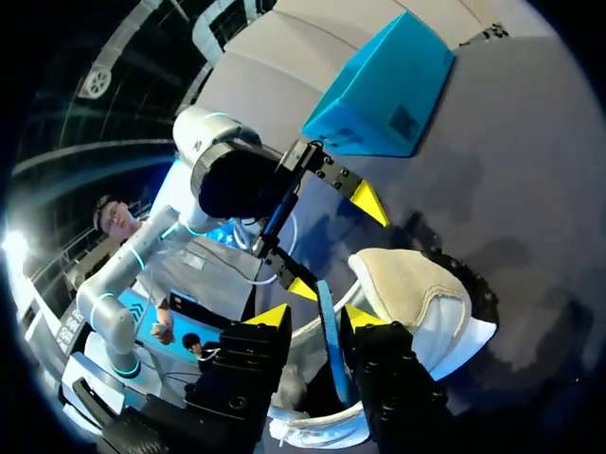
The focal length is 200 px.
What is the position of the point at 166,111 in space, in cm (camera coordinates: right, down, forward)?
(-438.7, -354.3, 372.8)

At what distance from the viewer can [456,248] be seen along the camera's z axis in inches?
6.24

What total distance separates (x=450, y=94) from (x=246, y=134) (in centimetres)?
33.2

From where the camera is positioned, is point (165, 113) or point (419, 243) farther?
point (165, 113)

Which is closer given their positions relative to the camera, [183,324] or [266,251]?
[266,251]

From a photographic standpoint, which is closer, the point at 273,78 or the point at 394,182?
the point at 394,182

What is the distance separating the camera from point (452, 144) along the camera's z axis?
0.656 feet

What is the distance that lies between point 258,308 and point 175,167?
1.62 m

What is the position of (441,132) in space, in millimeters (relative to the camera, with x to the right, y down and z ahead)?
(181, -145, 222)

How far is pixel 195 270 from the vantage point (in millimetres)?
790

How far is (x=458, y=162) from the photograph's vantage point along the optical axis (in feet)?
0.60

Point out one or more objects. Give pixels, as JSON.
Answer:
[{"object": "insole", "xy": [329, 332]}]

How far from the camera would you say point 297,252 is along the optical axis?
56.0 cm

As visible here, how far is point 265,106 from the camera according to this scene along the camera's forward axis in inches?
55.85

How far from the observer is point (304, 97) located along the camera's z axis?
140.1 centimetres

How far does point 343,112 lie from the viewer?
10.01 inches

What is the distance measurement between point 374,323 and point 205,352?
92.62 inches

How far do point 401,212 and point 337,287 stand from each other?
155 mm
